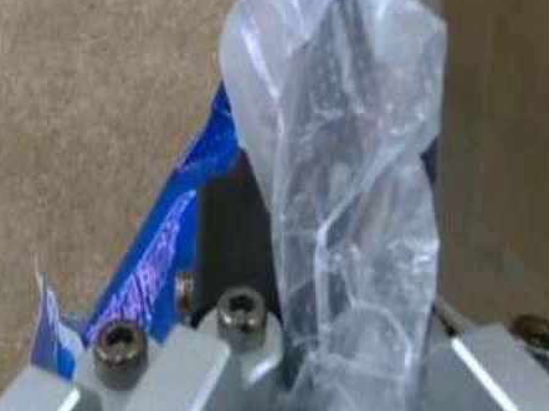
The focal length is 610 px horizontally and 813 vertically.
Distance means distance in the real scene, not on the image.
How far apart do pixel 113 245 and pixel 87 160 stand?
54 millimetres

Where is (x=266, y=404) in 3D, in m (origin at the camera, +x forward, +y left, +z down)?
(0.099, 0.002, 0.024)

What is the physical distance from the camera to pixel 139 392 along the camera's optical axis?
0.263ft

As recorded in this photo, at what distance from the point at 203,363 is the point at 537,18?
68 mm

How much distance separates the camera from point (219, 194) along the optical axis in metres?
0.118

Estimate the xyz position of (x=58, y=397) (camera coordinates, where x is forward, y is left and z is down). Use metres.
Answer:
(0.079, 0.029, 0.019)

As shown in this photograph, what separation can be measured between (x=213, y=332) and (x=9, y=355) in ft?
1.117

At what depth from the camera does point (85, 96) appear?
45.0cm

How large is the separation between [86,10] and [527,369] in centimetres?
44.8

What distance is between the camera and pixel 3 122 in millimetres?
434

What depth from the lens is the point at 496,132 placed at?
0.397 feet

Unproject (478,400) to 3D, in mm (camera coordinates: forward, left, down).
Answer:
(86, -27, 20)

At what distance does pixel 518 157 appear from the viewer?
0.120 meters

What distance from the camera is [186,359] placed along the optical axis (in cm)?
8.6

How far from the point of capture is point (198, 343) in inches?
3.48

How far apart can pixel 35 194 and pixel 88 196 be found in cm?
3.8

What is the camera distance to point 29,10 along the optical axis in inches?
18.25
